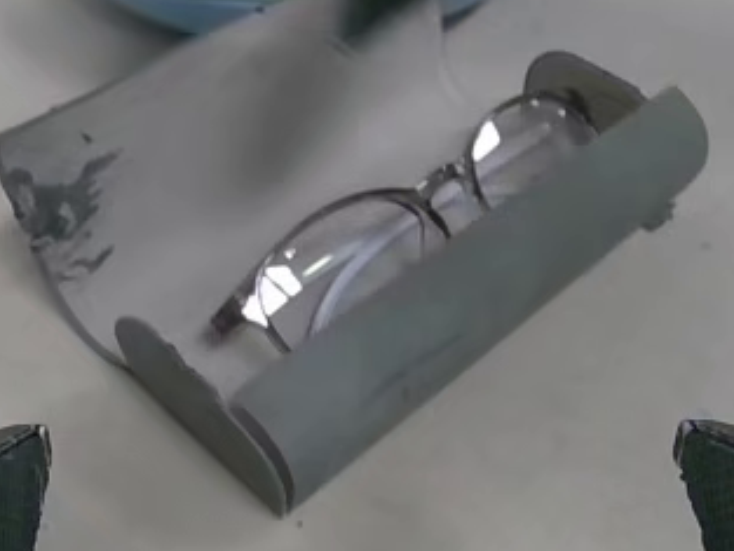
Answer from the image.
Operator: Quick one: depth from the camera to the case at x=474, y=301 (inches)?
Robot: Roughly 8.6 in
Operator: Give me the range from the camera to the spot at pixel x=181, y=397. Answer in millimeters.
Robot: Roughly 203 mm
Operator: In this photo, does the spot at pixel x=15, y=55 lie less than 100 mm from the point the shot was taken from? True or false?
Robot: False
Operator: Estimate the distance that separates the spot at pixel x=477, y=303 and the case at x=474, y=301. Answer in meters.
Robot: Roughly 0.001 m
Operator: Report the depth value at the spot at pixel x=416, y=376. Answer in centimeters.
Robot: Roughly 20.8 cm
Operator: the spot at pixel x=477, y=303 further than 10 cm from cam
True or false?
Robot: True
